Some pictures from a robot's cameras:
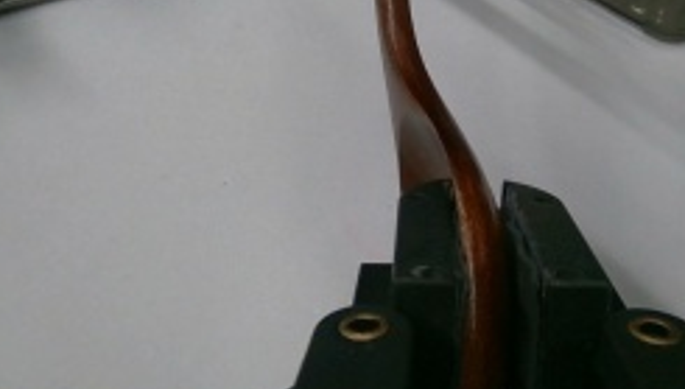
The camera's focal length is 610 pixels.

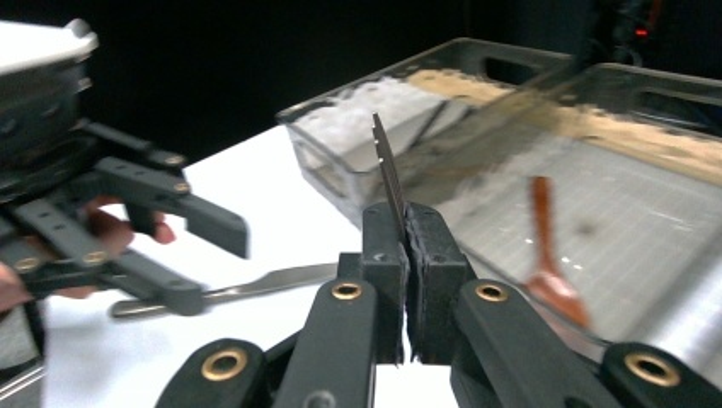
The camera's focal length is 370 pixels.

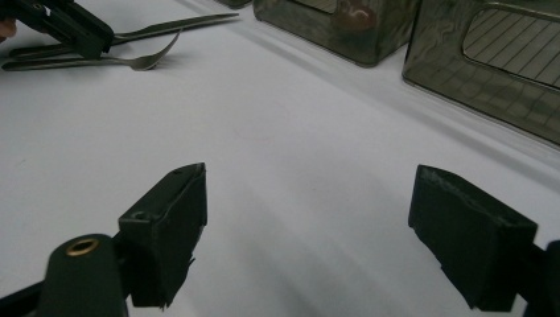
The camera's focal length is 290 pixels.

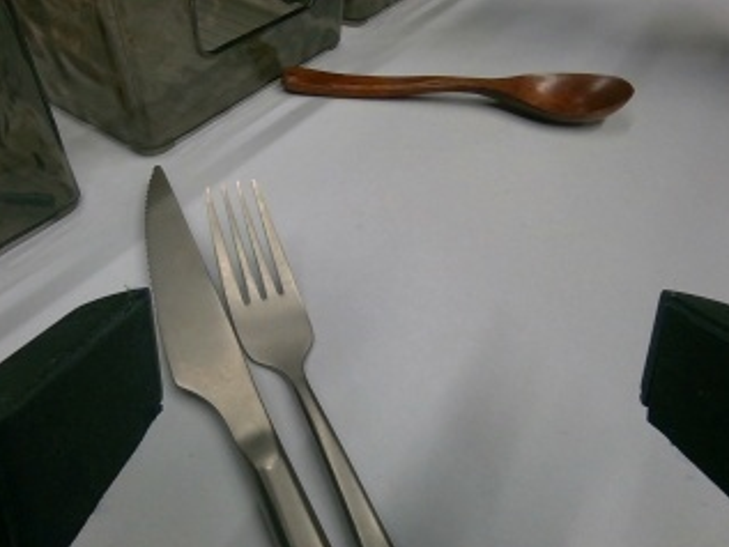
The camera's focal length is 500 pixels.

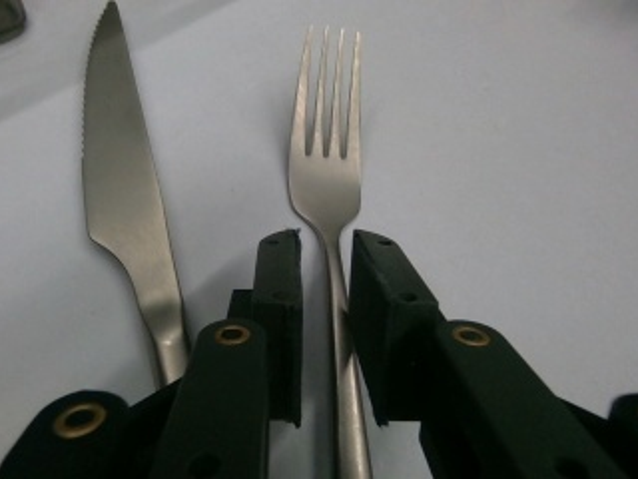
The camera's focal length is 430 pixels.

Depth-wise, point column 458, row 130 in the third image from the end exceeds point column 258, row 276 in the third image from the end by forty-three millimetres.
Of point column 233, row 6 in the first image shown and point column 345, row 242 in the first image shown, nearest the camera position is point column 345, row 242 in the first image shown.
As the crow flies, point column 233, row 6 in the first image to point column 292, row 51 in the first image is forty-one millimetres.
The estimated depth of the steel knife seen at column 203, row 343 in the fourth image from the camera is one hundred fifty-two millimetres.
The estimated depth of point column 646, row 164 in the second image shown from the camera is three hundred thirty-two millimetres.
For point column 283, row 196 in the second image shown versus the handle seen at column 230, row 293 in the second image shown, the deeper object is point column 283, row 196 in the second image shown.
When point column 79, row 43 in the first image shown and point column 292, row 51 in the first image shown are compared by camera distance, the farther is point column 79, row 43 in the first image shown.
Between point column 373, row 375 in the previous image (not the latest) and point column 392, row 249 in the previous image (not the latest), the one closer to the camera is point column 373, row 375 in the previous image (not the latest).
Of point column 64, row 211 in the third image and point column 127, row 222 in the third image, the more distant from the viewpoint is point column 64, row 211 in the third image.
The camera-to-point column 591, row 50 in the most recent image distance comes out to two hundred nine millimetres.
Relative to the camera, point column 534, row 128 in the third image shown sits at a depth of one hundred sixty-one millimetres.
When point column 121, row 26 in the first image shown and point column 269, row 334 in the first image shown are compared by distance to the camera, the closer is point column 269, row 334 in the first image shown.
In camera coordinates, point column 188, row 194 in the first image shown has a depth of one hundred ninety-eight millimetres.
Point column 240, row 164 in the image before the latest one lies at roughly two hundred fifteen millimetres from the camera.
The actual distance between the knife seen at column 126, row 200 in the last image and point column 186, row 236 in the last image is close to twenty millimetres.
